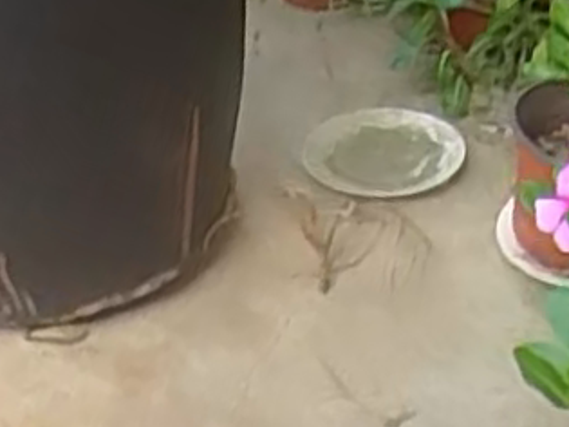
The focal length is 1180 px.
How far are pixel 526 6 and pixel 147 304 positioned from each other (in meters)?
0.456

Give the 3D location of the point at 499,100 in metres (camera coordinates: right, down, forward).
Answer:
(0.215, -0.113, 1.169)

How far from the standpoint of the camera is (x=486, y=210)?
104.8 centimetres

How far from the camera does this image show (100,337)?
3.209 ft

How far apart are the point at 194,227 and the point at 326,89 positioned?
0.319m

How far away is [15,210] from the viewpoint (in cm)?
92.1

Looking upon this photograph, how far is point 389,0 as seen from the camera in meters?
1.176

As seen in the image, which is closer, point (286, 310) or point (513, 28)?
point (286, 310)

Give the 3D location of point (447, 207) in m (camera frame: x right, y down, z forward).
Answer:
(0.148, -0.006, 1.068)

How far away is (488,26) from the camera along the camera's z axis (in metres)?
1.149

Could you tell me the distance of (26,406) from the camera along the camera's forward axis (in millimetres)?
928

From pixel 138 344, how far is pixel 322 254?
0.170 metres

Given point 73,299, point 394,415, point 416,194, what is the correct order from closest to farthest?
1. point 394,415
2. point 73,299
3. point 416,194

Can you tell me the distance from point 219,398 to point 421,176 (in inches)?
12.08

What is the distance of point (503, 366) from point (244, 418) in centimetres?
20.3

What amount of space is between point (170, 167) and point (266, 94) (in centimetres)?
30.1

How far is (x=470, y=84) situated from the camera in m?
1.192

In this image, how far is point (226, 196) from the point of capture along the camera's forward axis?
1.039 meters

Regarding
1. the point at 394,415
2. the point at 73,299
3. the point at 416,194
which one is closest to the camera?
the point at 394,415

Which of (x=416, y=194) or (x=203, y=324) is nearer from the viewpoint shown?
(x=203, y=324)

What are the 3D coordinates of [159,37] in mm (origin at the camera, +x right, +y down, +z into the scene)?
(-101, -143, 963)

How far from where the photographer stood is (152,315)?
991 mm
